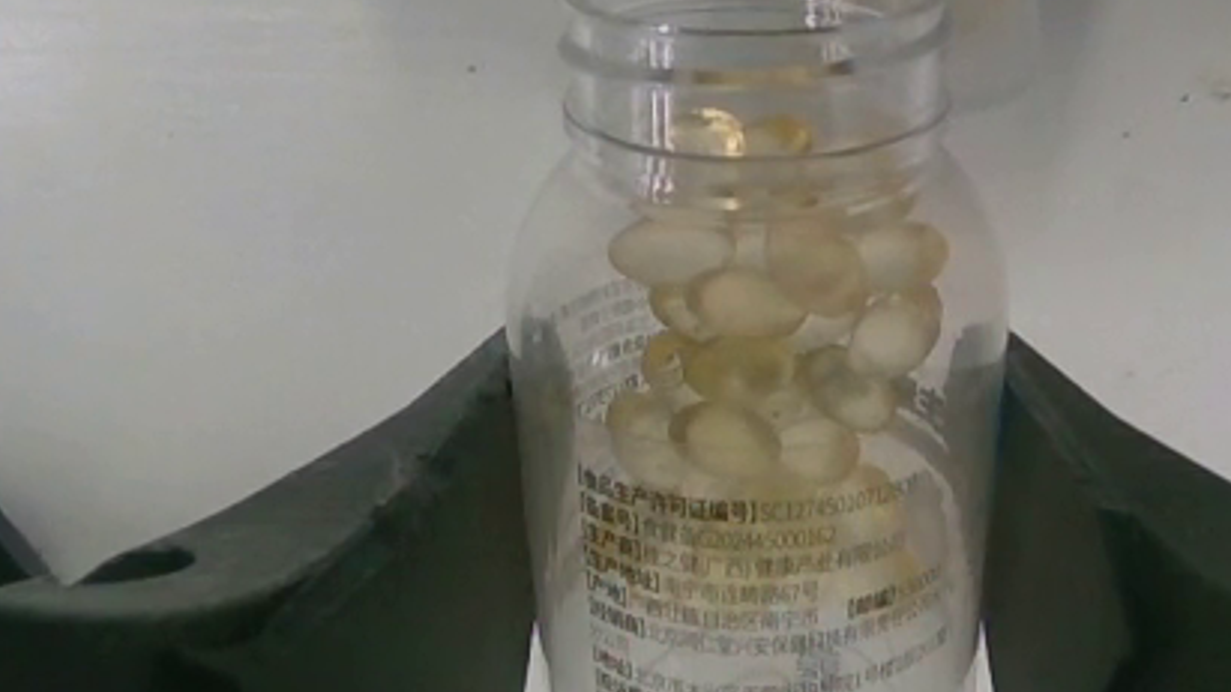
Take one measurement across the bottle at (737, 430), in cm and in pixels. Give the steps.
Real size ≈ 4.8 cm
Opposite edges: (518, 435), (991, 425)
Size in the image = sqrt((991 - 518)^2 + (435 - 425)^2) = 473 px
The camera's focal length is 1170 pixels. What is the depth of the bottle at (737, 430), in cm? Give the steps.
Distance from the camera = focal length * real size / size in the image = 1170 * 4.8 / 473 = 11.9 cm
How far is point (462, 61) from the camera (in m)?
0.173
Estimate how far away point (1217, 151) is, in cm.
19.3
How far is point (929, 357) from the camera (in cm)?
11.5
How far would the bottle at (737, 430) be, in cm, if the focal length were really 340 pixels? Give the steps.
Distance from the camera = focal length * real size / size in the image = 340 * 4.8 / 473 = 3.5 cm
